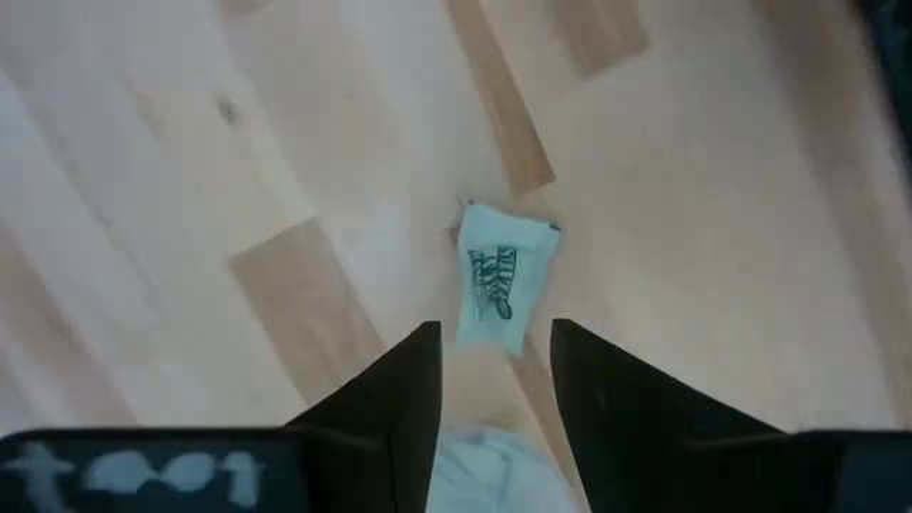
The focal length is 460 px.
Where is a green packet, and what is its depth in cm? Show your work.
Pixel: (502, 277)
Opposite edges: (479, 340), (513, 215)
Size in pixels = √((513 − 479)² + (340 − 215)²) = 130 px
Actual size ≈ 4.9 cm
Distance from the camera = focal length × actual size ÷ size in pixels = 460 × 4.9 ÷ 130 = 17.3 cm
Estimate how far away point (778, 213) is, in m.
0.146
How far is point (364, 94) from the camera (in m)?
0.159
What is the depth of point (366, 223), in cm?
17.0
